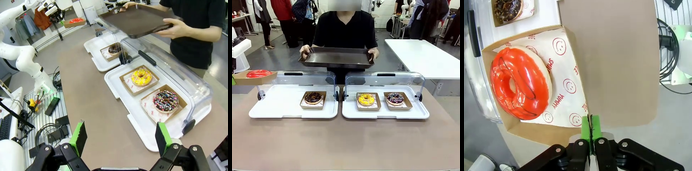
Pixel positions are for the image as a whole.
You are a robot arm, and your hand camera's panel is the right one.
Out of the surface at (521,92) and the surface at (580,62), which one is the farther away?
It's the surface at (580,62).
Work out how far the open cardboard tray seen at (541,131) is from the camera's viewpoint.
Its depth is about 205 millimeters.
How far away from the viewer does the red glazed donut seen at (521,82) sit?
Maybe 148 millimeters.
